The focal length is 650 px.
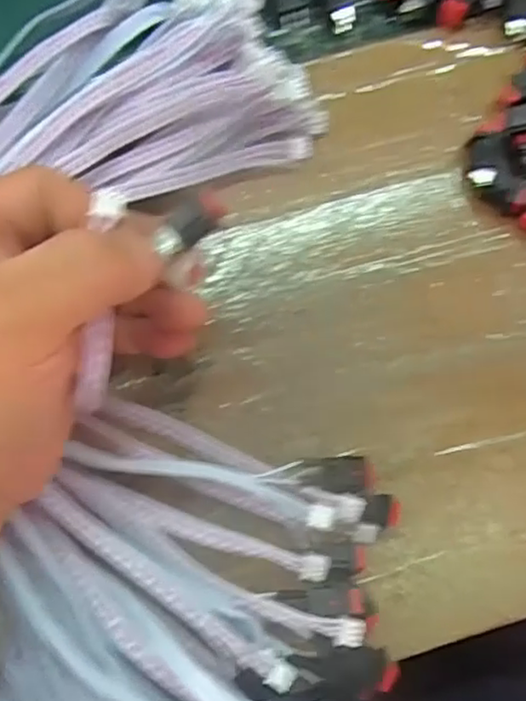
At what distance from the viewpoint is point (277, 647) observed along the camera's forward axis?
9.64 inches

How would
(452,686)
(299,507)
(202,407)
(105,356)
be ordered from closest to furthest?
(105,356) → (299,507) → (202,407) → (452,686)

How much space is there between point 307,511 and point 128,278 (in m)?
0.111

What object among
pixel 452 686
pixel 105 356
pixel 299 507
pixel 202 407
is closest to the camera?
pixel 105 356

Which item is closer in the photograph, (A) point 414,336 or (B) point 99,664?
(B) point 99,664

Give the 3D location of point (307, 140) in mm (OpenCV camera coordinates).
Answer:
(19, -91, 294)

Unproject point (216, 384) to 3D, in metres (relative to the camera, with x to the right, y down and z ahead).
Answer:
(-0.020, 0.015, 0.277)

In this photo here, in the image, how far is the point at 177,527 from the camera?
24.3 cm

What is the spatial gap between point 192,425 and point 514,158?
18.2cm

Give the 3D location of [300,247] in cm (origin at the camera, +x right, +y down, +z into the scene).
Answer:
(1.6, -4.5, 29.2)

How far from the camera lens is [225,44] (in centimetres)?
28.5

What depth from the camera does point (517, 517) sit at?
0.273m

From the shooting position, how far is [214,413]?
272 mm

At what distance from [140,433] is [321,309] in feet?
0.306

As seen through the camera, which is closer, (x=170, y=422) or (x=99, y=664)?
(x=99, y=664)

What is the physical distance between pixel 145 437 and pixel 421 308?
0.429 ft

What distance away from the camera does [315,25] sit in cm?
31.7

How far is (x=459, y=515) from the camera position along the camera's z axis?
27.2cm

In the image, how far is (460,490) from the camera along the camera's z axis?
10.80 inches

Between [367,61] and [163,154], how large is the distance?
110 millimetres

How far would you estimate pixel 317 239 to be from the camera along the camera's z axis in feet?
0.965

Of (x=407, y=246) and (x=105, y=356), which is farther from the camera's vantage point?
(x=407, y=246)

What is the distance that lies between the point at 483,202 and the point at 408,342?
0.234ft
